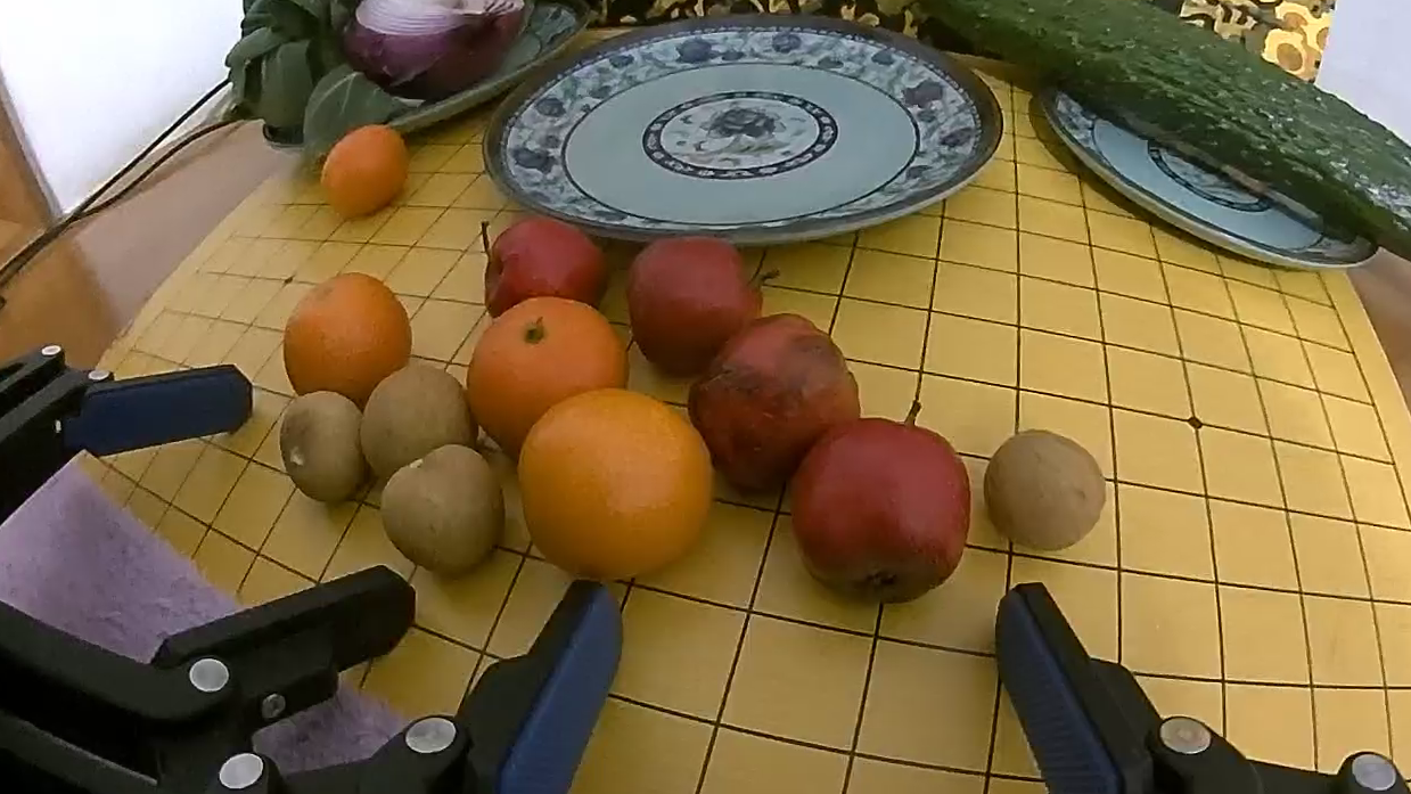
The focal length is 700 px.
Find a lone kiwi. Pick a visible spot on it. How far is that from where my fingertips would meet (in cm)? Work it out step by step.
Where the fingertips would meet: pixel (816, 608), depth ≈ 12.9 cm
Lone kiwi: pixel (1043, 489), depth ≈ 12.2 cm
Ahead = object depth − fingertip depth = 12.2 − 12.9 = -0.7 cm
Right of the fingertips ≈ 4.1 cm
Down from the fingertips ≈ -2.3 cm
Straight-line distance = √(ahead² + right² + down²) = √((-0.7)² + 4.1² + (-2.3)²) = 4.8 cm
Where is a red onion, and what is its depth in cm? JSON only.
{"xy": [434, 30], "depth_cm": 22.4}
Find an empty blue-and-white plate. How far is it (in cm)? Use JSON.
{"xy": [744, 132], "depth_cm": 23.1}
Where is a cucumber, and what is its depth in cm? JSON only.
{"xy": [1243, 127], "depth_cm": 19.2}
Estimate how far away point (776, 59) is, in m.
0.271
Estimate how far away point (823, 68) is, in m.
0.266
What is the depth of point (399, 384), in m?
0.132
